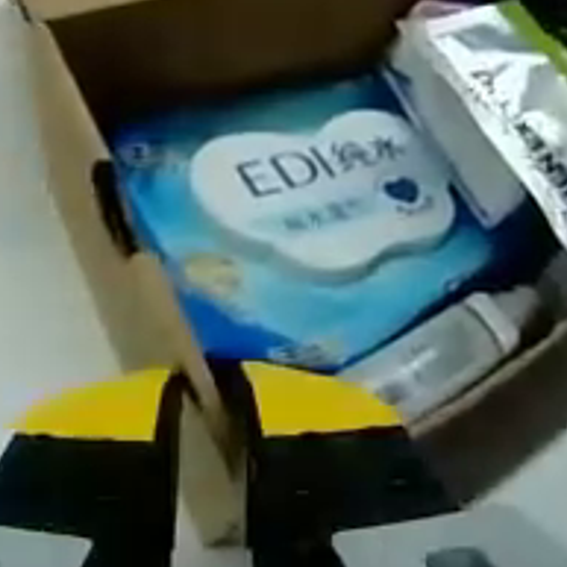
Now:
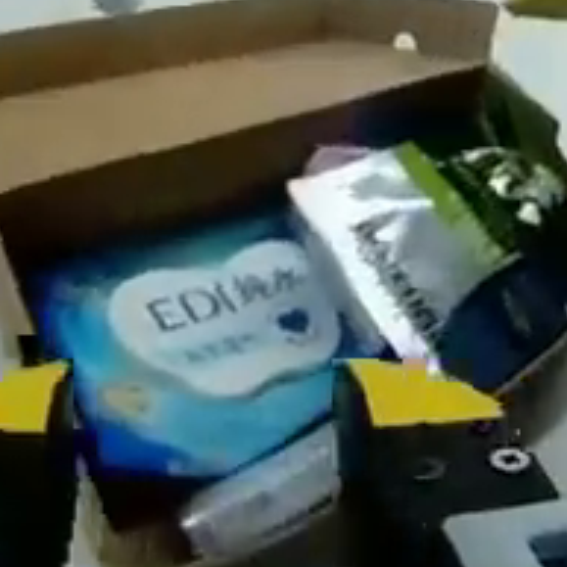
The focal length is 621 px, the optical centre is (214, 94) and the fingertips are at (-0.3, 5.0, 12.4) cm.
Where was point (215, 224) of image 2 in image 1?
[304, 90]
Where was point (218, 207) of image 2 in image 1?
[308, 70]
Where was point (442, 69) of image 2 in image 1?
out of view
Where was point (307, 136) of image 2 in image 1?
out of view
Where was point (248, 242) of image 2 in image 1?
[342, 108]
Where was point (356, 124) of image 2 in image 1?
out of view
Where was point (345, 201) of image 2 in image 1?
[455, 49]
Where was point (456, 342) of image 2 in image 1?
out of view
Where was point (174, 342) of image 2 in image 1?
[269, 208]
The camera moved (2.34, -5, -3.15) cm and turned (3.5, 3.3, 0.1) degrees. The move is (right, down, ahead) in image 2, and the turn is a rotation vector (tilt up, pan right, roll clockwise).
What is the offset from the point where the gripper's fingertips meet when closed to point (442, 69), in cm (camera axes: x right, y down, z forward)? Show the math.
Match in image 1: out of view, so can't triangulate
Estimated depth ≈ 33.8 cm
Right of the camera ≈ 13.0 cm
Down from the camera ≈ -1.4 cm
Offset = (right, down, depth) - fingertips = (13.0, -1.4, 33.8) - (-0.3, 5.0, 12.4) = (13.3, -6.4, 21.4) cm
Between the fingers? no
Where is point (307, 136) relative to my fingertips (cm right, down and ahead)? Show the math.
Match in image 1: out of view, so can't triangulate
Estimated depth ≈ 29.8 cm
Right of the camera = (x - centre x) · depth / focal length = (307 - 214) · 29.8 / 621 = 4.5 cm
Down from the camera = (y - centre y) · depth / focal length = (136 - 94) · 29.8 / 621 = 2.0 cm
Offset = (right, down, depth) - fingertips = (4.5, 2.0, 29.8) - (-0.3, 5.0, 12.4) = (4.8, -3.0, 17.4) cm
Between the fingers? no
